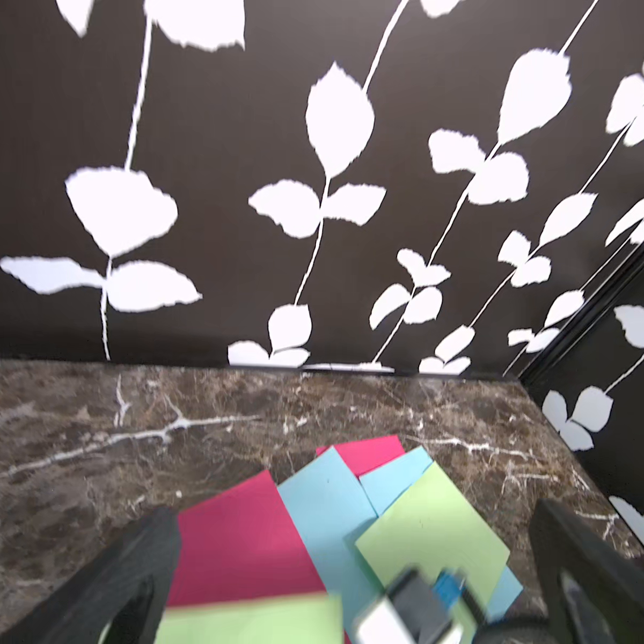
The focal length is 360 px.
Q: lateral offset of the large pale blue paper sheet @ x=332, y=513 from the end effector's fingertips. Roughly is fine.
Left by 2 cm.

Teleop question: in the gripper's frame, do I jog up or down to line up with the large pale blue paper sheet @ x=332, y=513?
Down.

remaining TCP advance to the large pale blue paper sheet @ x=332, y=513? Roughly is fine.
23 cm.

